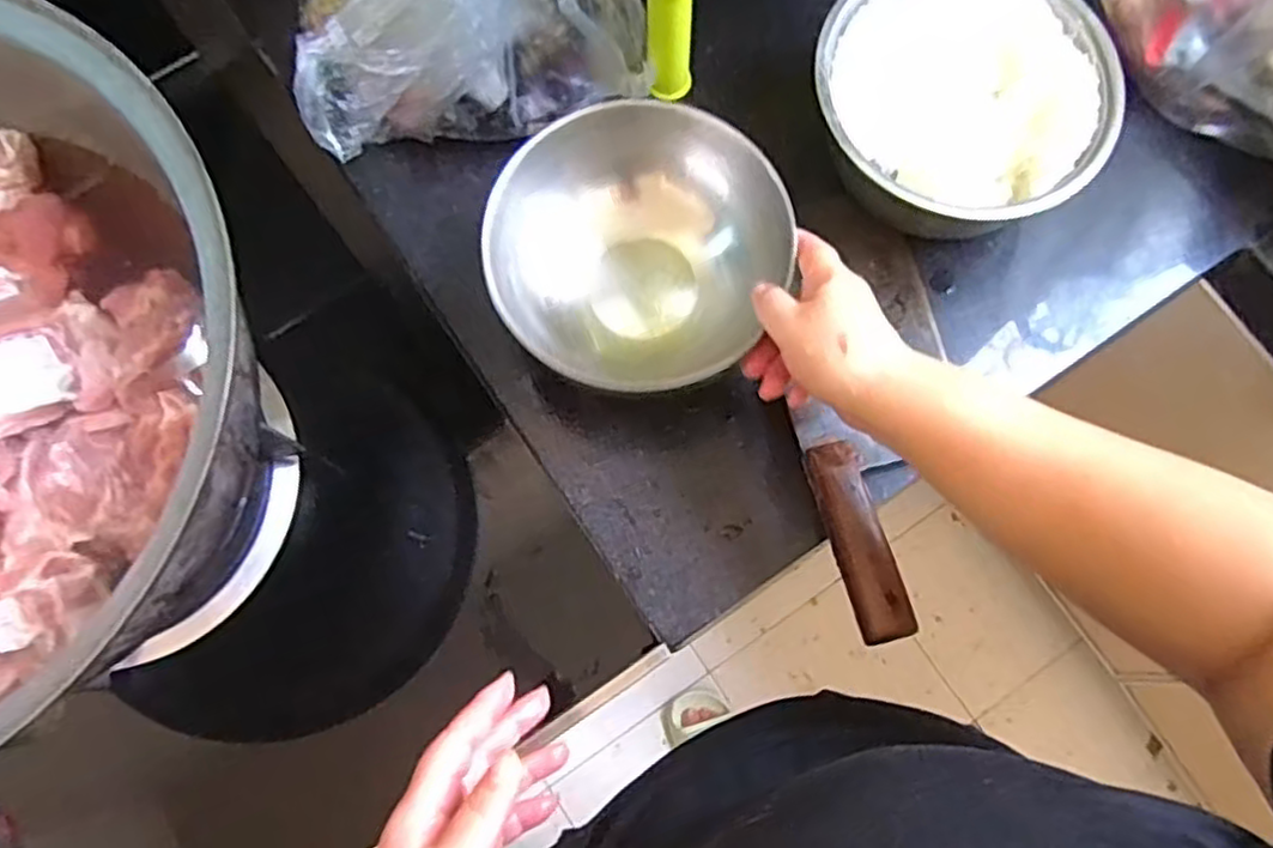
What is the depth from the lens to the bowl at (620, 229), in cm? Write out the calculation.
Opposite edges: (480, 247), (797, 247)
True size across the view ≈ 18.8 cm
Size in pixels = 797 − 480 = 317 px
Focal length ≈ 800 px
Depth = focal length × true size ÷ size in pixels = 800 × 18.8 ÷ 317 = 47.4 cm
